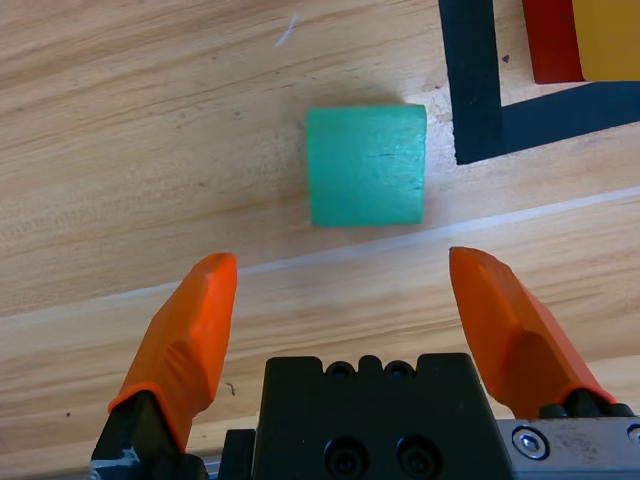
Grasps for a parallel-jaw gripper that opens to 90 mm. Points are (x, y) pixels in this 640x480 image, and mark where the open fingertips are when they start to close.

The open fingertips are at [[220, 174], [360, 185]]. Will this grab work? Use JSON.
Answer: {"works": false, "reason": "finger_hits_object"}

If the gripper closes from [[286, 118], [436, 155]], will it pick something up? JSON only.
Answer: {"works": true}

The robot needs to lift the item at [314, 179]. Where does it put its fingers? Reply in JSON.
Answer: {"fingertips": [[285, 156], [436, 154]]}

